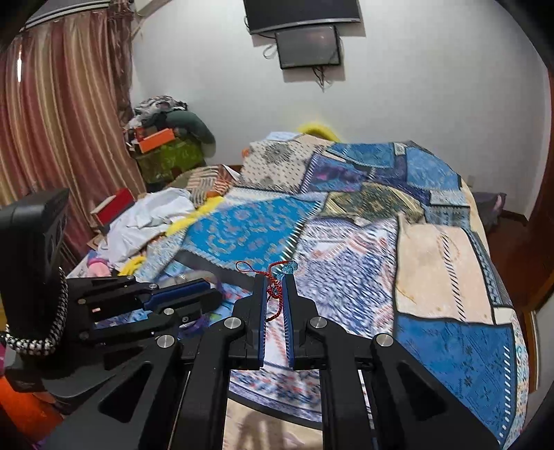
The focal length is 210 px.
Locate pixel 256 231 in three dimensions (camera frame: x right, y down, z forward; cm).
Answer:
(-2.5, 0.4, 38.8)

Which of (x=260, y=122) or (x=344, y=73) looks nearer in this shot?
(x=344, y=73)

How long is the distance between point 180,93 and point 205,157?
668mm

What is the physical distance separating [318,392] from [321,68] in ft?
4.993

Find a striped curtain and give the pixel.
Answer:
(52, 138)

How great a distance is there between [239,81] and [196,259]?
1.494m

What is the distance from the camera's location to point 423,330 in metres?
0.164

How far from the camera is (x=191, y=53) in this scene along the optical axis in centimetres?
122.1

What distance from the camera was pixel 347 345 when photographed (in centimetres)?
6.4

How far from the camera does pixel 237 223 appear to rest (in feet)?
1.371

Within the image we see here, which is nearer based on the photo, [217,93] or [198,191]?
[198,191]

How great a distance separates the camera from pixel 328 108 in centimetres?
123.6

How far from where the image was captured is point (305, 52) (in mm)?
967

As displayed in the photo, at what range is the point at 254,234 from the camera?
38.6 cm

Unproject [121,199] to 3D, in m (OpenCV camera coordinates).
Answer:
(-0.880, -0.178, 1.036)

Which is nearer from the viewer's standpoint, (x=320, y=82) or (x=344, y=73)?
(x=344, y=73)

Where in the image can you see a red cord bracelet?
[274, 305]

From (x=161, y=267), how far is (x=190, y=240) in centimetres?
8.4

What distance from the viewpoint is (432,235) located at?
0.279 meters
